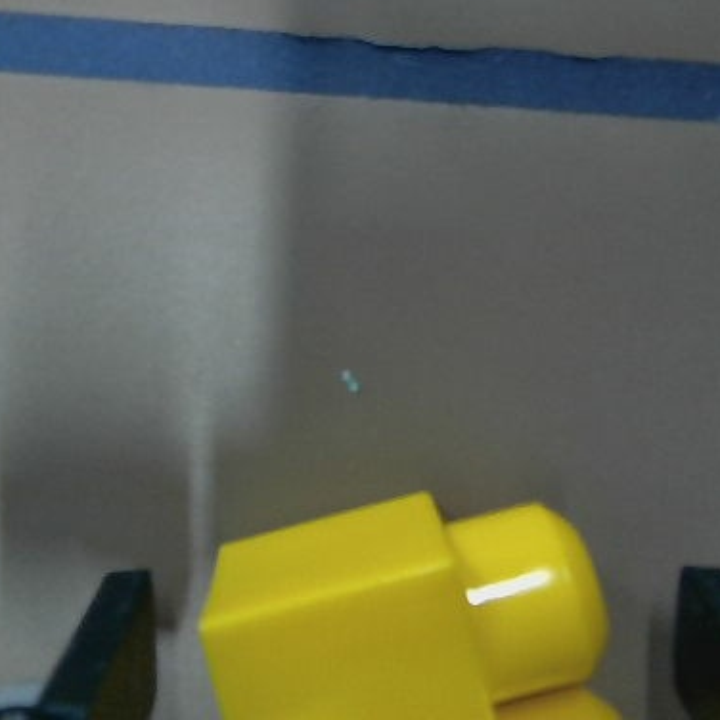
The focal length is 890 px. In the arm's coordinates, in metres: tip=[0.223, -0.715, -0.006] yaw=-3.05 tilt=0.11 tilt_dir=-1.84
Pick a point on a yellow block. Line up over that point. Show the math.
Yellow block: at (406, 604)
Spot straight below the gripper: (420, 582)
Offset right in the image ≈ -0.006 m
Offset up in the image ≈ 0.011 m (measured parallel to the ground, though from here the point appears below the landing spot)
Image right, in the arm's axes = (cos(yaw), sin(yaw)) = (cos(-3.05), sin(-3.05)) = (-0.996, -0.091)
Image up, in the arm's axes = (-sin(yaw), cos(yaw)) = (0.091, -0.996)
Move = offset right × image right + offset up × image up = -0.006 × (-0.996, -0.091) + 0.011 × (0.091, -0.996) = (0.007, -0.010) m
New position = tip + move = (0.223, -0.715) + (0.007, -0.010) = (0.230, -0.725) m
Distance to move = √(0.007² + (-0.010)²) = 0.012 m
Lined up to begin with (within 0.02 m)? 0.012 < 0.02, so yes
